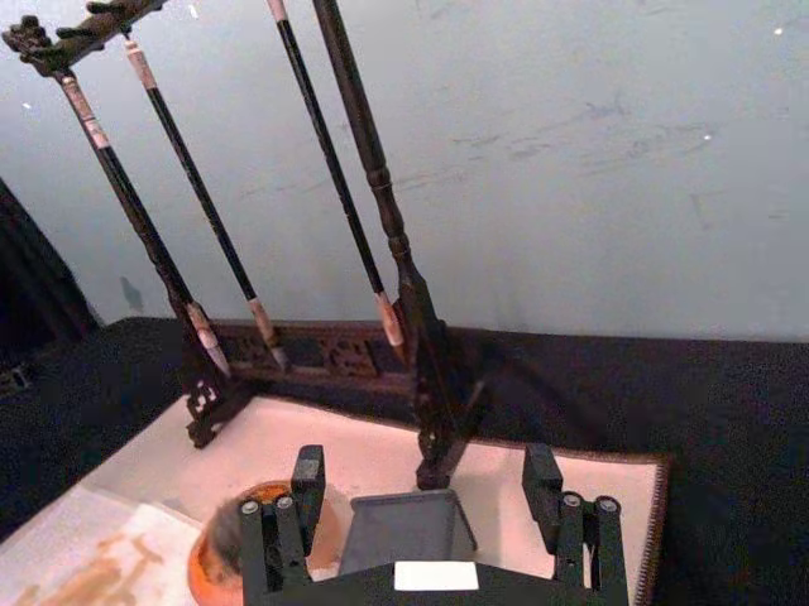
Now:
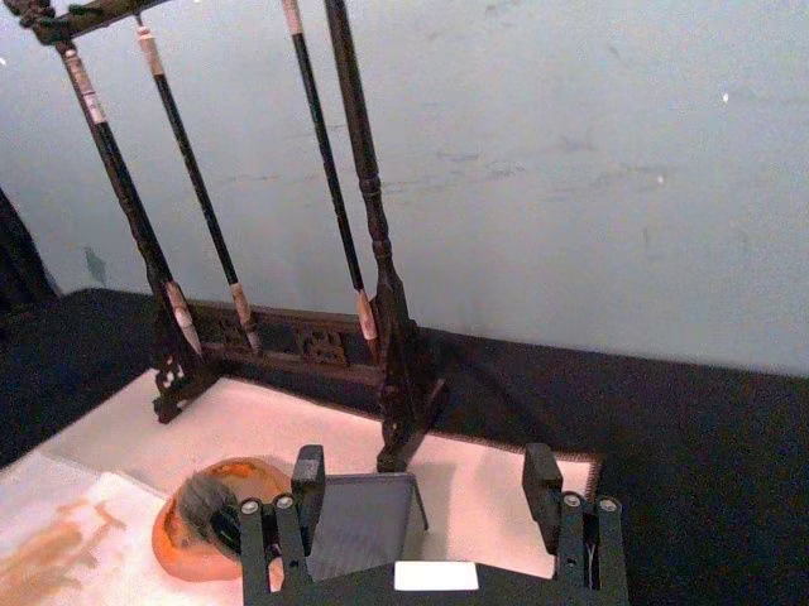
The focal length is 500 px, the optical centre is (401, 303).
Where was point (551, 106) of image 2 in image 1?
[573, 71]
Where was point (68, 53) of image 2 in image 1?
[65, 81]
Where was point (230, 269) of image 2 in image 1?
[247, 284]
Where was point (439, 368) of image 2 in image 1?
[477, 370]
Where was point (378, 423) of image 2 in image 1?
[414, 435]
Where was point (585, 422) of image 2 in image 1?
[646, 417]
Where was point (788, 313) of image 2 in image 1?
out of view
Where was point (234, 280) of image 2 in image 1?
[252, 296]
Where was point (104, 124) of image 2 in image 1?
[108, 148]
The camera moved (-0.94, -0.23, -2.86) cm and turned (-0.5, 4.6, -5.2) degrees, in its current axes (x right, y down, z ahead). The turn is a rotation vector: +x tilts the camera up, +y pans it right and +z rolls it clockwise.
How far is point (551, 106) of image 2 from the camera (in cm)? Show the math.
In image 1: (573, 71)
Lens distortion: small
With the camera's turn undone = (573, 71) rotated by (0.5, -4.6, 5.2) degrees = (550, 86)
Disparity in y = 86 - 106 = -20 px
Pixels from centre = 86 - 303 = -217 px
Depth = (focal length * move down - pixels from centre * move ahead) / disparity = (500 * (-0.23) - (-217) * (-2.86)) / (-20) = (-115 - 620.62) / (-20) = -735.62 / (-20) = 36.8 cm
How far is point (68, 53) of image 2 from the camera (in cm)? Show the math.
In image 1: (65, 81)
Lens distortion: small
With the camera's turn undone = (65, 81) rotated by (0.5, -4.6, 5.2) degrees = (25, 29)
Disparity in x = 25 - 68 = -43 px
Pixels from centre = 25 - 401 = -376 px
Depth = (focal length * move right - pixels from centre * move ahead) / disparity = (500 * (-0.94) - (-376) * (-2.86)) / (-43) = (-470 - 1075.36) / (-43) = -1545.36 / (-43) = 35.9 cm
